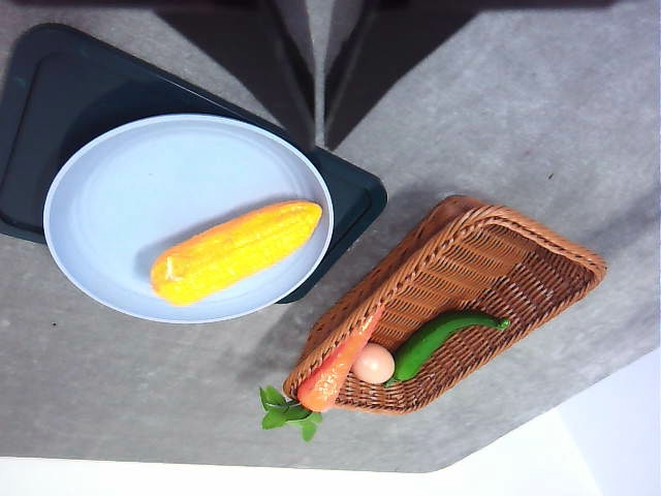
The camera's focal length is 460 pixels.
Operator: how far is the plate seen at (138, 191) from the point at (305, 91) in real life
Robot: 269 mm
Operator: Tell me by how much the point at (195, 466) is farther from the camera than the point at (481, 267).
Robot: 239 mm
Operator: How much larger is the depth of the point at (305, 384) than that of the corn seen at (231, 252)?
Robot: 119 mm
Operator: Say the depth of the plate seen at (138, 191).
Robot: 328 mm
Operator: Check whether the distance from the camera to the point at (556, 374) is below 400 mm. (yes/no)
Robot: no
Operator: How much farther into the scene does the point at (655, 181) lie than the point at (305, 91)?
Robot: 347 mm
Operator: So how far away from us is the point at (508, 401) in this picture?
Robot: 767 mm
